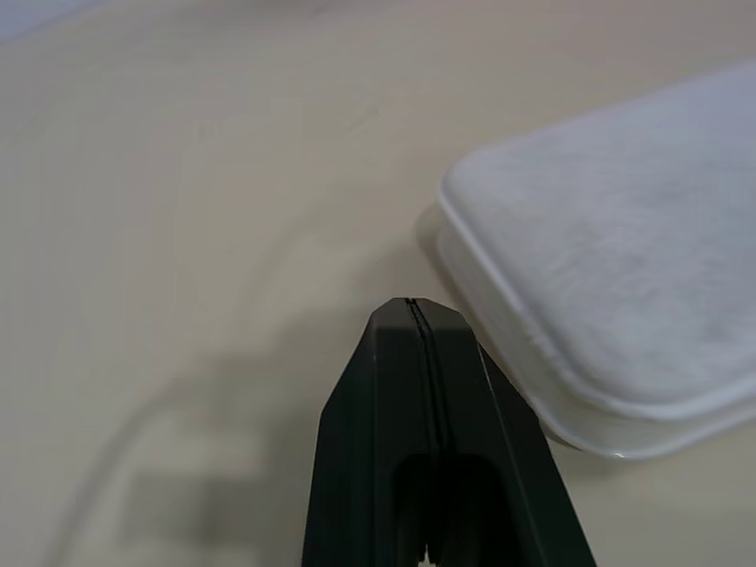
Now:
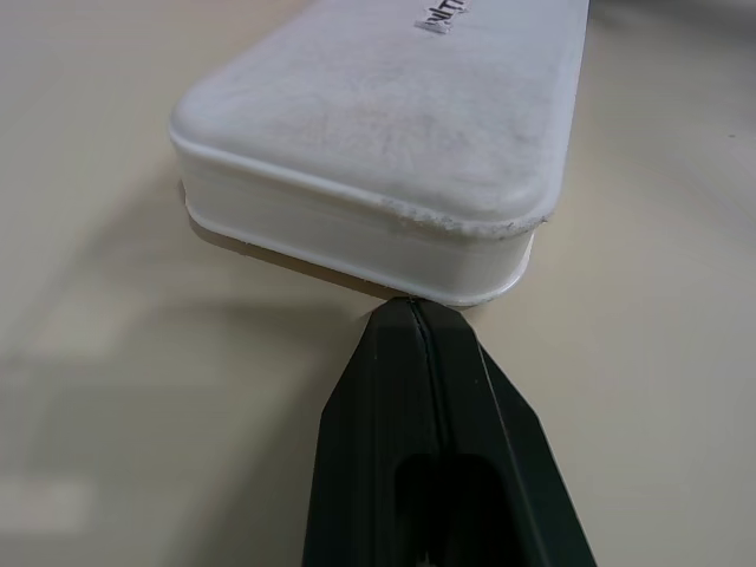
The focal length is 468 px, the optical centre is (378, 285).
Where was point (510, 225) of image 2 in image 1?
moved
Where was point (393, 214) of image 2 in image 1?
moved
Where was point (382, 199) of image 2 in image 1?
moved
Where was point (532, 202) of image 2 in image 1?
moved
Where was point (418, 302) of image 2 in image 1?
on the gripper
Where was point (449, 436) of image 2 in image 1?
on the gripper
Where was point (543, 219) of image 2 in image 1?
moved
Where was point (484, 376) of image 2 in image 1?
on the gripper
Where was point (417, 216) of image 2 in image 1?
moved
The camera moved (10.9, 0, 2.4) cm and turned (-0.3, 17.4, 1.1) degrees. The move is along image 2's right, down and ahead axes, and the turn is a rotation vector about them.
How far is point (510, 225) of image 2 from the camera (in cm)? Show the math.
Match in image 1: it moved, so can't triangulate
Estimated depth ~ 7.8 cm
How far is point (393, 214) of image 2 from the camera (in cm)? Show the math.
Match in image 1: it moved, so can't triangulate
Estimated depth ~ 7.9 cm
